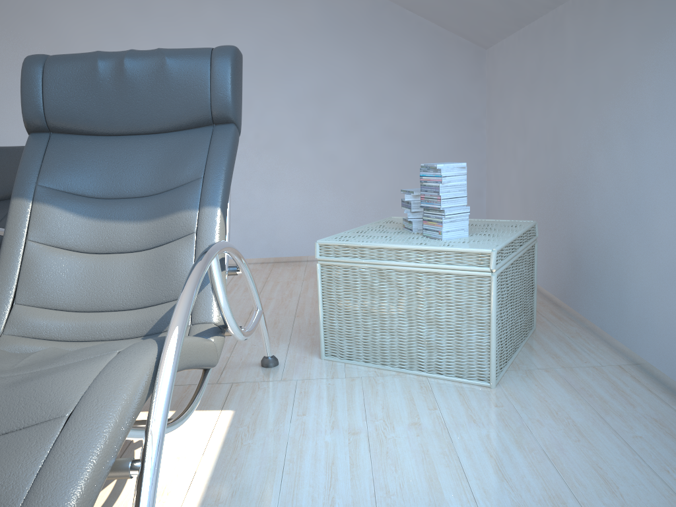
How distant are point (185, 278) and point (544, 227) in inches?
86.6

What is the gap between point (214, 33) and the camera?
166 inches

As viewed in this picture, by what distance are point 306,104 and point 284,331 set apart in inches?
81.4

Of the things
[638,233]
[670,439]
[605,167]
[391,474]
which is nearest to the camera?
[391,474]

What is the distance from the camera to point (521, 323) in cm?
249

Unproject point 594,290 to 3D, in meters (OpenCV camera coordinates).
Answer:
(1.15, 0.16, 2.62)

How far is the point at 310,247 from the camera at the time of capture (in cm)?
452

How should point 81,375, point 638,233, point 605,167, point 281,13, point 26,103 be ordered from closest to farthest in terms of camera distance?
point 81,375 < point 26,103 < point 638,233 < point 605,167 < point 281,13

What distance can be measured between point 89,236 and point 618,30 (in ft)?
6.89

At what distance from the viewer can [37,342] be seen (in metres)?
1.62

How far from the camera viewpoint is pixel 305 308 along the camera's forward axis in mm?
3247

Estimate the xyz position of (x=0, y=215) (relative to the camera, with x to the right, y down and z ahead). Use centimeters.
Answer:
(-142, -16, 246)

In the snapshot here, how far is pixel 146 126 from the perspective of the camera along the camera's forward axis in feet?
6.55

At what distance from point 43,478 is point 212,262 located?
696mm

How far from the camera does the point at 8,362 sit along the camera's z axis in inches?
45.6

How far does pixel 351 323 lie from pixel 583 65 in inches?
61.3

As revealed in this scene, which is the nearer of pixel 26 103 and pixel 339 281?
pixel 26 103

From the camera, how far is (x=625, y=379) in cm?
215

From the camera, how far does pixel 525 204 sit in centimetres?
352

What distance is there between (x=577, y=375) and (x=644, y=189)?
732 millimetres

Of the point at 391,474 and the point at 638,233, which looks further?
the point at 638,233

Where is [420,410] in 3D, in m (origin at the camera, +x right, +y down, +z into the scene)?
(0.28, 0.53, 1.98)

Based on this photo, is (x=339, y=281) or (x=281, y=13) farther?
(x=281, y=13)
